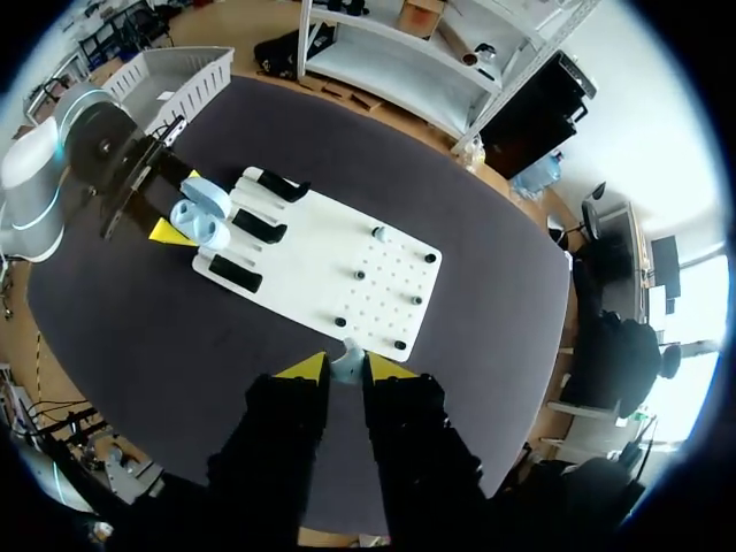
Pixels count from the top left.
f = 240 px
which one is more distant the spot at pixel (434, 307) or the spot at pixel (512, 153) The spot at pixel (512, 153)
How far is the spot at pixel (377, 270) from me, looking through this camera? 30.2 centimetres
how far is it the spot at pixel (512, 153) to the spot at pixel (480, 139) 27.3 centimetres
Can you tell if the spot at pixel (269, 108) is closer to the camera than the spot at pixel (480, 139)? Yes
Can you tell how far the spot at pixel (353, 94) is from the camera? 122.9 centimetres
